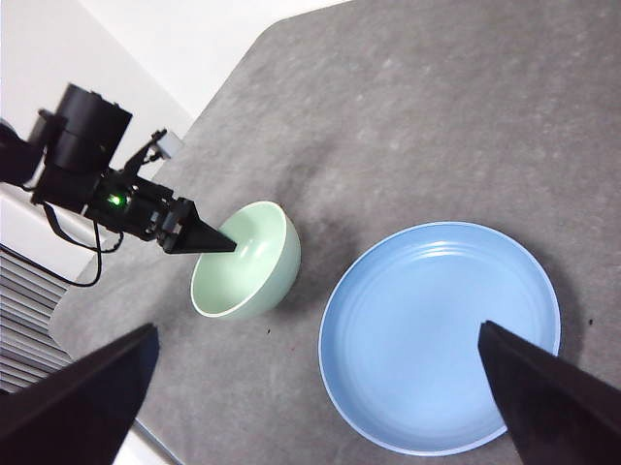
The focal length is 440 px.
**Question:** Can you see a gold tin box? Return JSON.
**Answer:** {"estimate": false}

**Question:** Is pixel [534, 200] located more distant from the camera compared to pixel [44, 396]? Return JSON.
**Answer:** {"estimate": true}

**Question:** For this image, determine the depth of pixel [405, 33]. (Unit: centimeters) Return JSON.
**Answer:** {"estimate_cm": 66.8}

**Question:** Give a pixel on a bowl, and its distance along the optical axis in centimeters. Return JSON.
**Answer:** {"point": [247, 263], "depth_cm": 51.5}

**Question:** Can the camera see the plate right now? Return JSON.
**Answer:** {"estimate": true}

